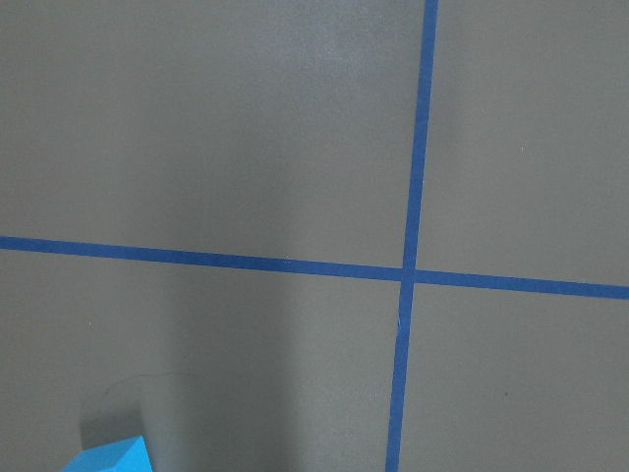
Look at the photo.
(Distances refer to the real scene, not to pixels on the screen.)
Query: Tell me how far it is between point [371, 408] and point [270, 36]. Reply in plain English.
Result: It comes to 11.6 inches.
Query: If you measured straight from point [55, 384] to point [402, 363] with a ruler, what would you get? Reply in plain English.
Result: Approximately 10.7 inches.
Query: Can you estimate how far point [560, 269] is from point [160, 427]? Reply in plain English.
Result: 13.0 inches or so.
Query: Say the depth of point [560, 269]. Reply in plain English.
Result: Depth: 13.5 inches.
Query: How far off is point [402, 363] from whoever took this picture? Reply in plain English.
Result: Estimated at 13.6 inches.
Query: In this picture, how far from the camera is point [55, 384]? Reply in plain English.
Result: The depth is 13.9 inches.
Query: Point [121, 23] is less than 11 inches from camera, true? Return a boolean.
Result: False
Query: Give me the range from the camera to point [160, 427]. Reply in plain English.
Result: Roughly 13.9 inches from the viewpoint.
